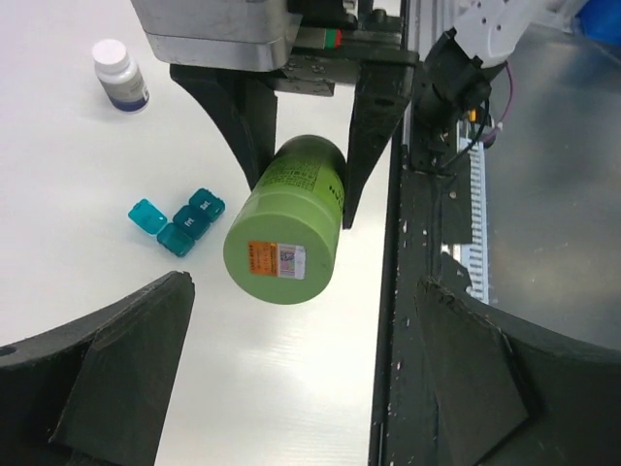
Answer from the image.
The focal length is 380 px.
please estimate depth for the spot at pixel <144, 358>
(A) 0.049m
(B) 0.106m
B
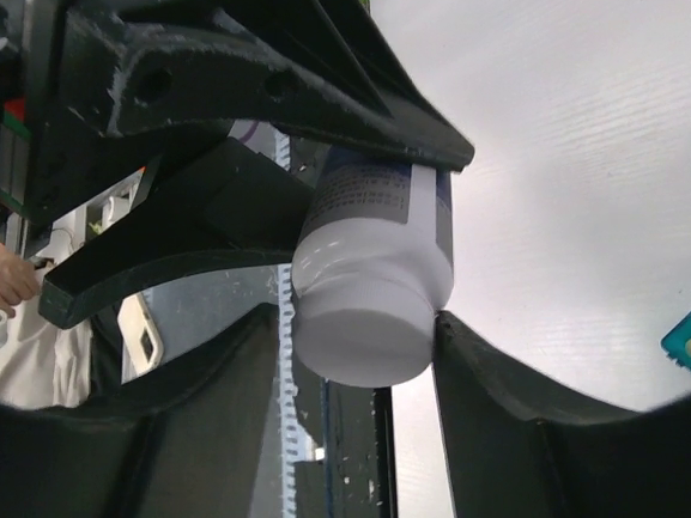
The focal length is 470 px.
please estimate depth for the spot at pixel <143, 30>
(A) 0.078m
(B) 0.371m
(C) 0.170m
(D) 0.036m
A
